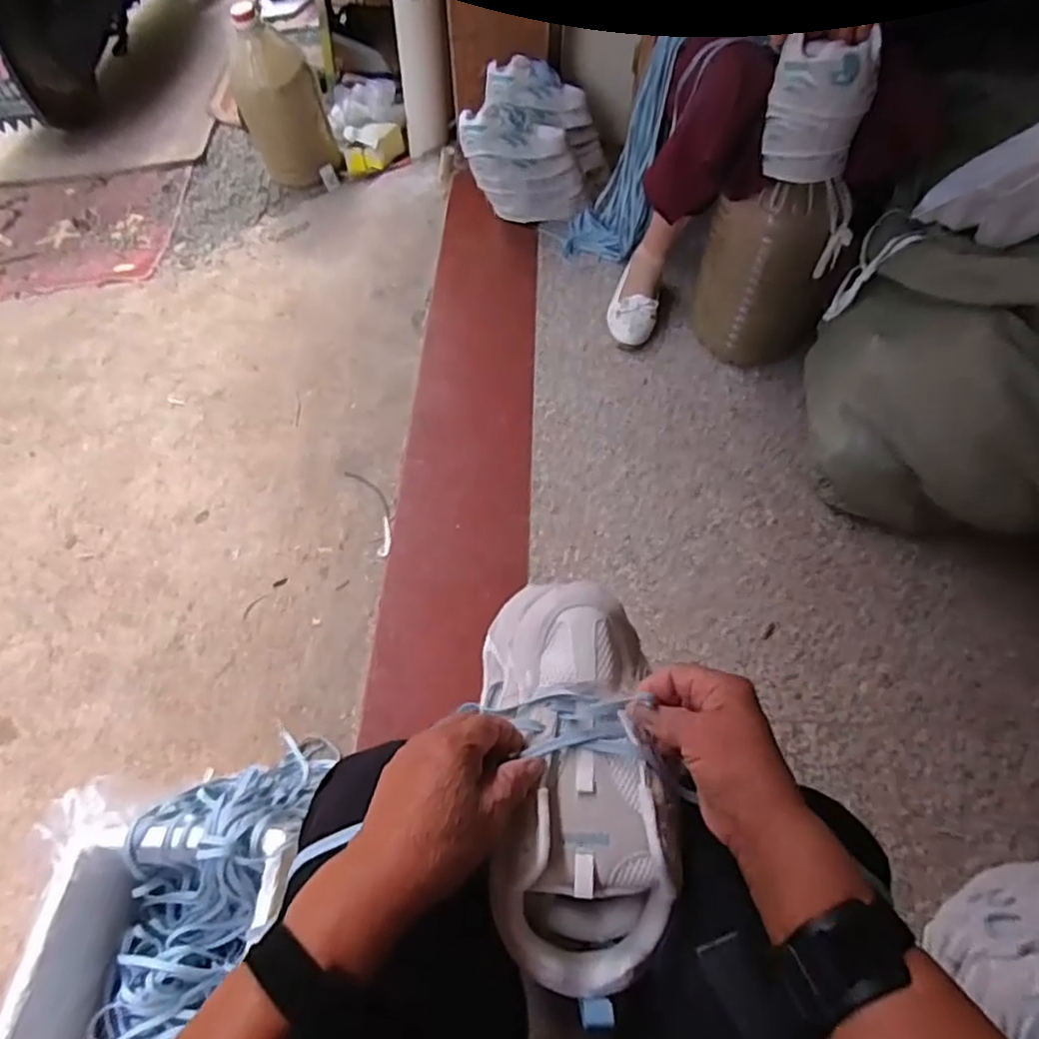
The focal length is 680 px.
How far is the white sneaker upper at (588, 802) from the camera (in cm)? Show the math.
Edge pixels: (573, 580), (591, 1000)
True size ~ 27.3 cm
Size in pixels = sqrt((591 - 573)**2 + (1000 - 580)**2) = 420 px
Distance from the camera = focal length * true size / size in pixels = 680 * 27.3 / 420 = 44.2 cm
